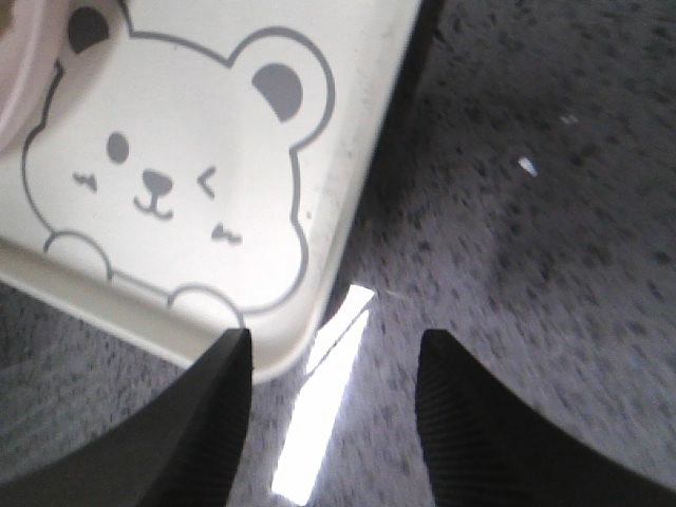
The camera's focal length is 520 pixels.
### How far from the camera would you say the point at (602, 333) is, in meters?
Approx. 0.144 m

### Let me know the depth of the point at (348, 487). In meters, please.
Approx. 0.180 m

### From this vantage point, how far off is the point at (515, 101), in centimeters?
Approx. 13.8 cm

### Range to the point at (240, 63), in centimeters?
Approx. 15.7 cm

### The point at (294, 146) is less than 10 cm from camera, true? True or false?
False

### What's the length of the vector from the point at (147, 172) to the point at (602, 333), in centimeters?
Approx. 14.7 cm

